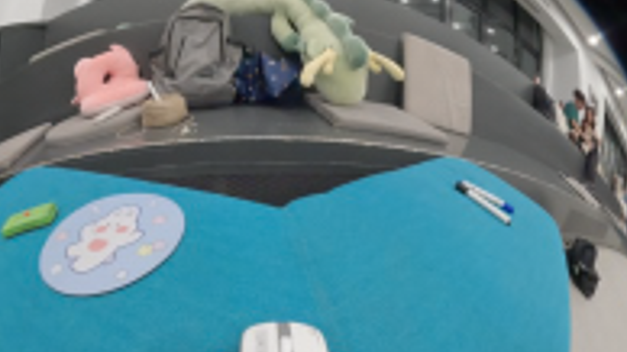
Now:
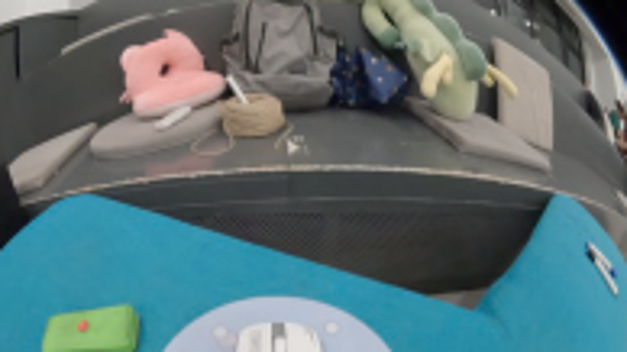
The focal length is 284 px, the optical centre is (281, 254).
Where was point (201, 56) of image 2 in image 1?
[137, 66]
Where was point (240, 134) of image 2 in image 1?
[152, 124]
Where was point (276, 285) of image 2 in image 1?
[134, 192]
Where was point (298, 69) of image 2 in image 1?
[206, 73]
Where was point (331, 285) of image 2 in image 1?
[166, 191]
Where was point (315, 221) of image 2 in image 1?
[197, 182]
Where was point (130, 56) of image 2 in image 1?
[82, 66]
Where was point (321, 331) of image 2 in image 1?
[147, 206]
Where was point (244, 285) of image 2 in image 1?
[116, 194]
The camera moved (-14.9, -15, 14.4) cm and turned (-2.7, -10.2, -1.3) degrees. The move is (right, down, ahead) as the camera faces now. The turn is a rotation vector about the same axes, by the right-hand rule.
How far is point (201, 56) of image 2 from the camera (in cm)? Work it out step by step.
In image 1: (137, 66)
Lens distortion: too large to triangulate
Depth by eye ≈ 74.9 cm
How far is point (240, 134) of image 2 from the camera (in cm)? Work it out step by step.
In image 1: (152, 124)
Lens distortion: too large to triangulate
Depth by eye ≈ 60.2 cm
